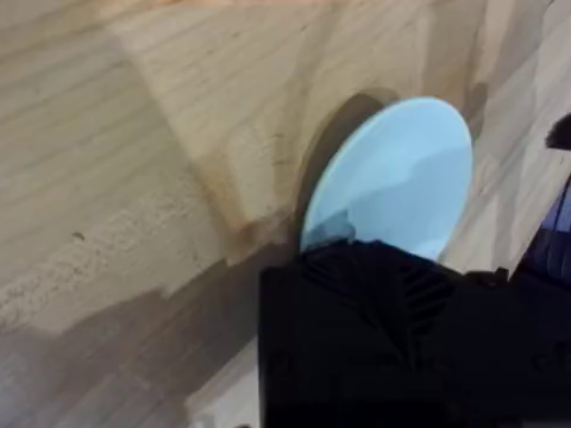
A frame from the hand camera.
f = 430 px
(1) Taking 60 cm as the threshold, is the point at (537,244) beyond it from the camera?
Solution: yes
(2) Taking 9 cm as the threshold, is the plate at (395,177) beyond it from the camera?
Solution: yes
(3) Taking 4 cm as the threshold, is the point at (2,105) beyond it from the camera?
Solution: yes
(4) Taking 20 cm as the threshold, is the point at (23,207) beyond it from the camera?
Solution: no
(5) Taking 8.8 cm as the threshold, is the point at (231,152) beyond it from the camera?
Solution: yes
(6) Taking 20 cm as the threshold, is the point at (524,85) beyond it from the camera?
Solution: yes
